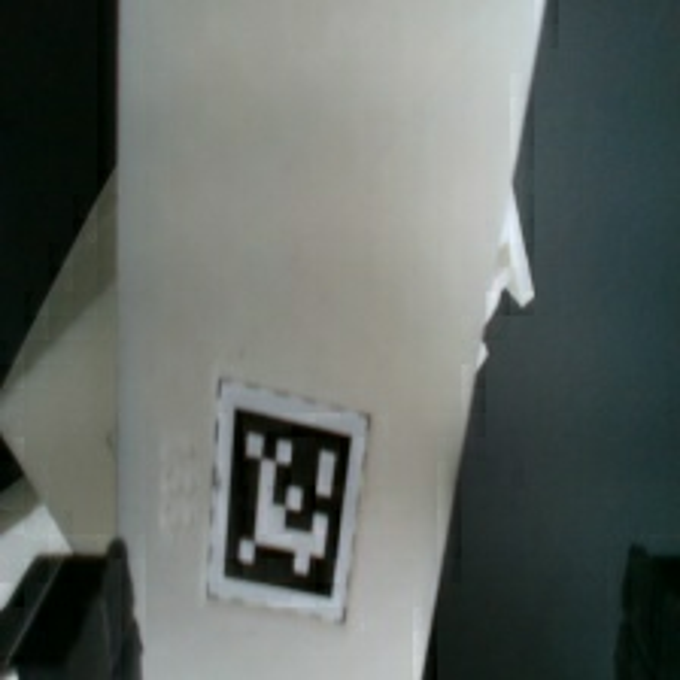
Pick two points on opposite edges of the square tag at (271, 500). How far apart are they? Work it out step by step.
True size ≈ 2.7 cm
Edge pixels: (213, 493), (357, 511)
Size in the image = sqrt((357 - 213)^2 + (511 - 493)^2) = 145 px
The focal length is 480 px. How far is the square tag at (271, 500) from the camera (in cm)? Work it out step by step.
Distance from the camera = focal length * true size / size in the image = 480 * 2.7 / 145 = 8.9 cm
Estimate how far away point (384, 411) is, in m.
0.09
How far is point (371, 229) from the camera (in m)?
0.08
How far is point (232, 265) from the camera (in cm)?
7.6
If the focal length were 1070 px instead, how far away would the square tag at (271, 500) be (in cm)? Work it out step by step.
Distance from the camera = focal length * true size / size in the image = 1070 * 2.7 / 145 = 19.9 cm
